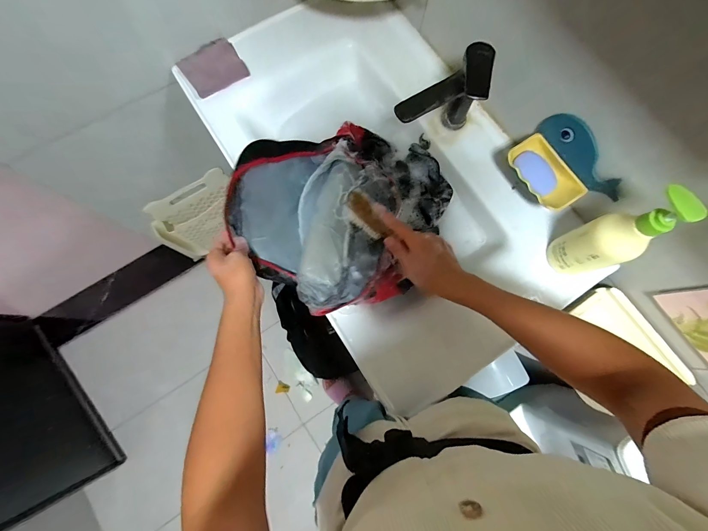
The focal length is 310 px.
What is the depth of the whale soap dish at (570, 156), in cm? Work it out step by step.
Edge pixels: (560, 113), (614, 201)
Real size ≈ 16.3 cm
Size in the image = √((614 - 560)² + (201 - 113)²) = 103 px
Depth = focal length × real size / size in the image = 310 × 16.3 / 103 = 49.1 cm
